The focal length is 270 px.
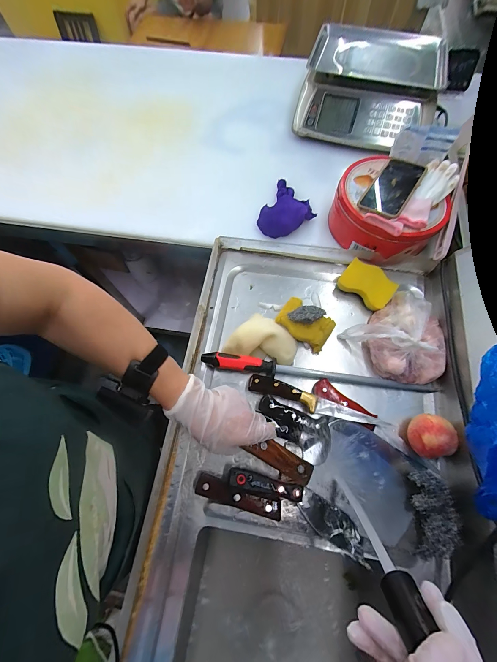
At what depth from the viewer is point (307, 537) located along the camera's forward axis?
423mm

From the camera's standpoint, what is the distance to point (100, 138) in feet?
3.097

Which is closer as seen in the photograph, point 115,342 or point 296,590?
point 115,342

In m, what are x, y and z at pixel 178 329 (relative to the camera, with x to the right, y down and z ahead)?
(-0.344, -0.009, 1.340)

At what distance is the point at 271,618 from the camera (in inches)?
20.97

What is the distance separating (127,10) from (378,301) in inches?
96.30

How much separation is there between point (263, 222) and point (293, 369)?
34.0 cm

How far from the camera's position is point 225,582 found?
0.560 meters

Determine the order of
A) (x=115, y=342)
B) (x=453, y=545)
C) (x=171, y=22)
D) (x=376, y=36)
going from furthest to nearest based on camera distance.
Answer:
(x=171, y=22), (x=376, y=36), (x=453, y=545), (x=115, y=342)

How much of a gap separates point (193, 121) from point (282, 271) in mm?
535

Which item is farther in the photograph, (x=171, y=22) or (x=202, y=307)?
(x=171, y=22)

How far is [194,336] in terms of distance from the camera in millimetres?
527

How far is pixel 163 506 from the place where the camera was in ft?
1.442

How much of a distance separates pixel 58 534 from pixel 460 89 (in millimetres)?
1259

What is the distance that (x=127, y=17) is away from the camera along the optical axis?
68.17 inches

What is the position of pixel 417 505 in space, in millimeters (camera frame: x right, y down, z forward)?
(254, 262, 411)

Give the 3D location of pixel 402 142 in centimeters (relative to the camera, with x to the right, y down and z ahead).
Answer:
(32.4, -39.5, 57.5)

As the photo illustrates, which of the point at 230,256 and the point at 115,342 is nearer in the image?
the point at 115,342

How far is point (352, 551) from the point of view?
1.332ft

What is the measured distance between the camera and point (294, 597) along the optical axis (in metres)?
0.545

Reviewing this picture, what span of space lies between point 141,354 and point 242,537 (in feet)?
1.647

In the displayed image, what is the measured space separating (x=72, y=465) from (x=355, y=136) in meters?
0.883

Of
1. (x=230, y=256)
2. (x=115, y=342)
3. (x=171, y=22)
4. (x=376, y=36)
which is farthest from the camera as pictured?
(x=171, y=22)
